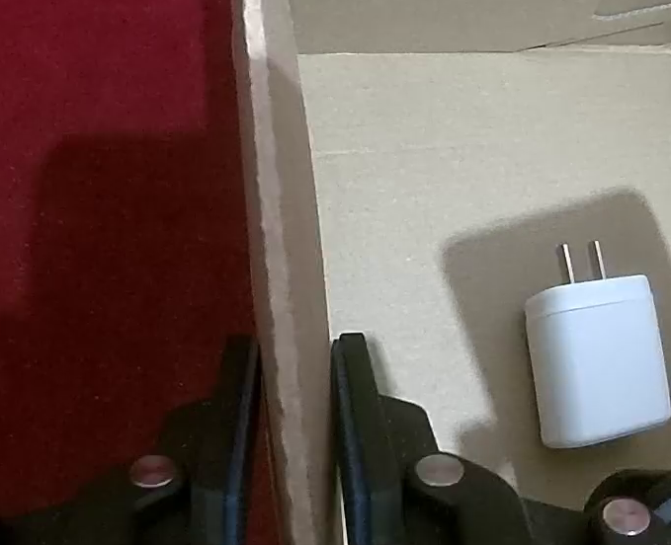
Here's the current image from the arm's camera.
Input: The surface at x=343, y=295 and the white plug adapter at x=597, y=365: distance in cm?
Output: Roughly 8.4 cm.
Input: Does the surface at x=87, y=500 lie beyond 5 cm of the camera?
Output: Yes.
Input: The open cardboard box at x=271, y=128: more than 4 cm from the lens or not?
Output: Yes.
Input: distance from camera to the surface at x=343, y=295 in cm?
Output: Roughly 19.6 cm.
Input: Is the white plug adapter at x=597, y=365 at less than 10 cm from the camera?
Output: No.
Input: Would you say the surface at x=13, y=475 or the surface at x=232, y=470 is farther from the camera?
Output: The surface at x=13, y=475.
Input: Tell me how far into the scene the surface at x=177, y=97 sits, measured from the camera. Measure in cm.
Output: Roughly 21.2 cm.
